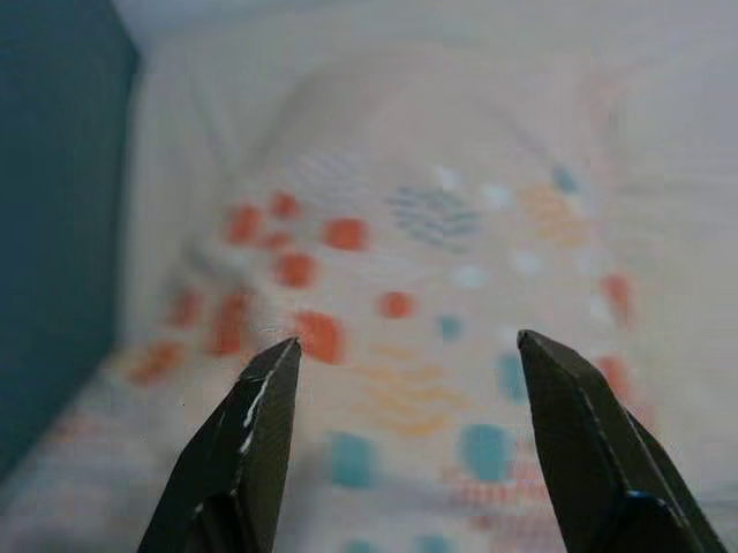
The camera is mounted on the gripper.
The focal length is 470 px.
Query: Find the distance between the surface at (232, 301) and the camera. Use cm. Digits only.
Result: 29.9
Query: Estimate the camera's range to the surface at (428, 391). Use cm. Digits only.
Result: 25.5
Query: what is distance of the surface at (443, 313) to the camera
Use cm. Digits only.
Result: 28.2
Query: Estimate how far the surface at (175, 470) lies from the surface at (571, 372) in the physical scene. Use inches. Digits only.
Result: 2.8
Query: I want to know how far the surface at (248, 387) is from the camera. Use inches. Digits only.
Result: 3.5
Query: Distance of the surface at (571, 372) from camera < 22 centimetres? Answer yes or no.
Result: yes
